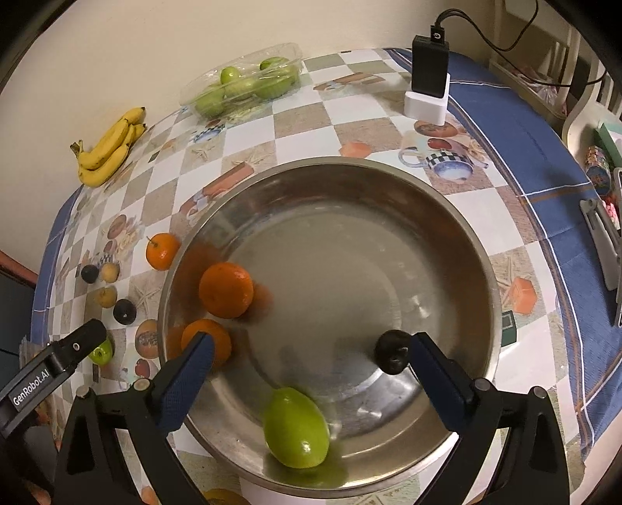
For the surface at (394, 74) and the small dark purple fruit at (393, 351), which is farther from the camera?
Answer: surface at (394, 74)
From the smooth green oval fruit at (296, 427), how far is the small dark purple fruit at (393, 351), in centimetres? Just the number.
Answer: 7.0
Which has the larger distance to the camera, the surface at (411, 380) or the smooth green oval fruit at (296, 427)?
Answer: surface at (411, 380)
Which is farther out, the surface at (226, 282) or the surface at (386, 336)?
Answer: surface at (226, 282)
